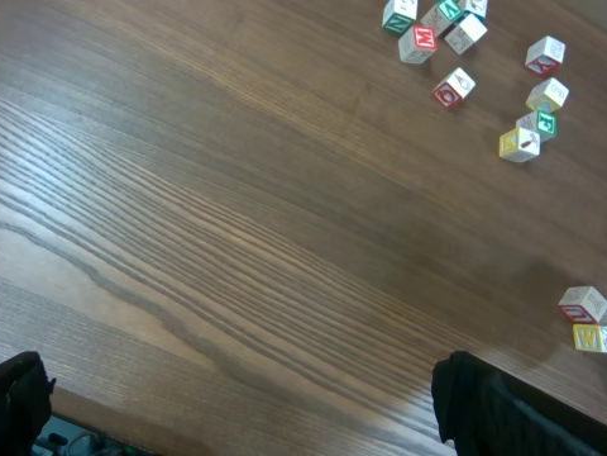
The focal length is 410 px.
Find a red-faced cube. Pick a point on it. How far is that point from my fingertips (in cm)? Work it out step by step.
Where the fingertips would meet: at (244, 374), depth ≈ 9.5 cm
Red-faced cube: at (416, 43), depth ≈ 48.2 cm
Forward = object depth − fingertip depth = 48.2 − 9.5 = 38.7 cm
Right of the fingertips ≈ 20.0 cm
Down from the fingertips ≈ -25.2 cm
Distance = √(forward² + right² + down²) = √(38.7² + 20.0² + (-25.2)²) = 50.3 cm
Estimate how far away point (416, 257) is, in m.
0.458
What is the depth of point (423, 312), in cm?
44.7
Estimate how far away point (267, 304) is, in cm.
41.4
